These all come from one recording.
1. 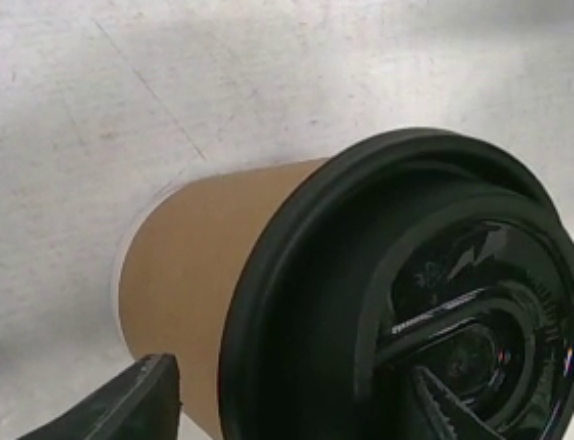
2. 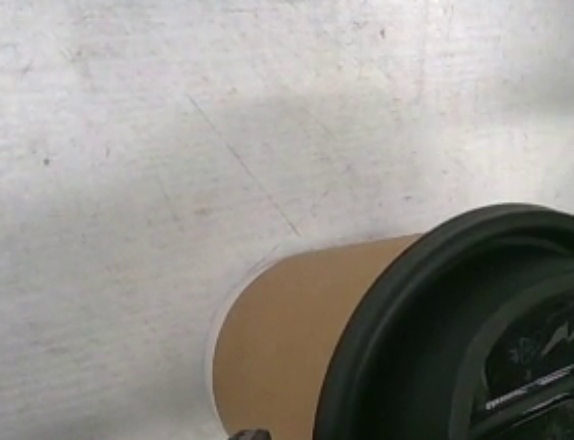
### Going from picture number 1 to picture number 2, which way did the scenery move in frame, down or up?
Down.

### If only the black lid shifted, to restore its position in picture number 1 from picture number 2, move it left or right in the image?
Left.

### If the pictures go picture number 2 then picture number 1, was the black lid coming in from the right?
Yes.

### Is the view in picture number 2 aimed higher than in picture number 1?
Yes.

